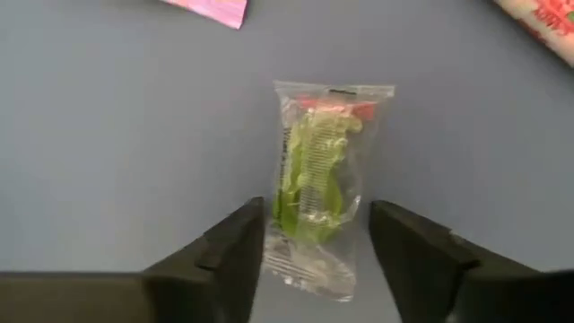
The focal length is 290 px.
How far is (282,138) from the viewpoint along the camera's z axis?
0.104m

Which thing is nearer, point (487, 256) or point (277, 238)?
point (487, 256)

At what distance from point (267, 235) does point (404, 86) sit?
2.77 inches

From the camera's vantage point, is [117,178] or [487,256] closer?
[487,256]

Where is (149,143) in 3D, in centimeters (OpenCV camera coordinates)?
(-5.3, -0.8, 10.9)

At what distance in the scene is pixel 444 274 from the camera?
6.2 cm

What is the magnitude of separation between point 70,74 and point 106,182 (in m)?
0.043

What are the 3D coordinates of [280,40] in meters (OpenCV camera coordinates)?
(-0.003, -0.043, 0.102)

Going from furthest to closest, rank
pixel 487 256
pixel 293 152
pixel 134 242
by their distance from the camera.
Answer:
pixel 134 242 > pixel 293 152 > pixel 487 256

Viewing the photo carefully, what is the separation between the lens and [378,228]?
9.4 centimetres

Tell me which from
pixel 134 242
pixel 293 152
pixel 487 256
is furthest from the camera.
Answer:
pixel 134 242

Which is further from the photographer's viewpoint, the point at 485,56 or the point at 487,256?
the point at 485,56

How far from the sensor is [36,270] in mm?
118

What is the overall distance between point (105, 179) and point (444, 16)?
0.447ft

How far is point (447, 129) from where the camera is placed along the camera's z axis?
0.330ft

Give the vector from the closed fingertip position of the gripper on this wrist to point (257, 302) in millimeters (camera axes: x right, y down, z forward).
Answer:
(-22, 35, 3)

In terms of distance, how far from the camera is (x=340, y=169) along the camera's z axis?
94 millimetres

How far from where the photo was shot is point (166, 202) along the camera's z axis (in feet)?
0.364

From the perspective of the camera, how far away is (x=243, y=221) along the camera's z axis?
8.2 centimetres

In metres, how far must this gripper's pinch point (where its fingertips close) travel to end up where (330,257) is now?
0.017

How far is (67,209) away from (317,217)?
99mm

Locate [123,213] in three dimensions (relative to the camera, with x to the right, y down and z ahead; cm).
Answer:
(-6.5, 1.9, 11.3)

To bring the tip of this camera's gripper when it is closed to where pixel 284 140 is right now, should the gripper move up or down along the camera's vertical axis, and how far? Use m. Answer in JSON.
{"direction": "up", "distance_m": 0.027}

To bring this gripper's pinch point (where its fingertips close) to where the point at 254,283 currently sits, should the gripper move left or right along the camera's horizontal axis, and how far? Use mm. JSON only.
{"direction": "left", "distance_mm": 21}

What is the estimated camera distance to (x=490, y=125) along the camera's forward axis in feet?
0.326

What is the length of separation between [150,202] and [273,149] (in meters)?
0.052

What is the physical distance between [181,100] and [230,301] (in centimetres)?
7.3
